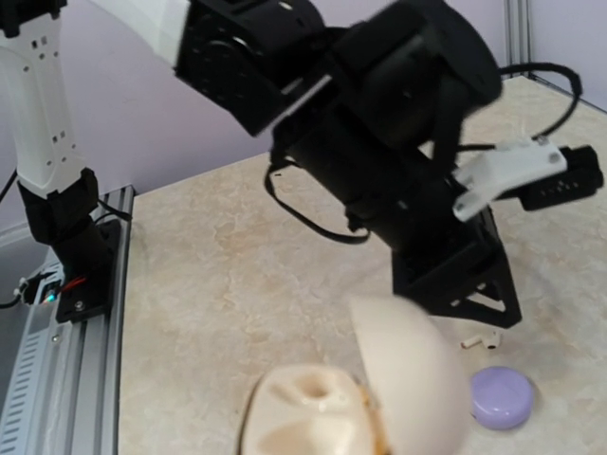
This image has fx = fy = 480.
Find the real distance, not the image one, between the spot at <505, 357> and the spot at <155, 292>. Measure in centimeters. Reply in plain English.
Just about 37.2 centimetres.
The spot at <587, 245> to the spot at <277, 211>, how far? Measure in centimeters. Reply in plain English.
My estimate is 36.1 centimetres.
Estimate the camera's range to the spot at <587, 245>. Measure in centimeters. Reply in plain English.
The camera is 43.4 centimetres from the spot at <587, 245>.
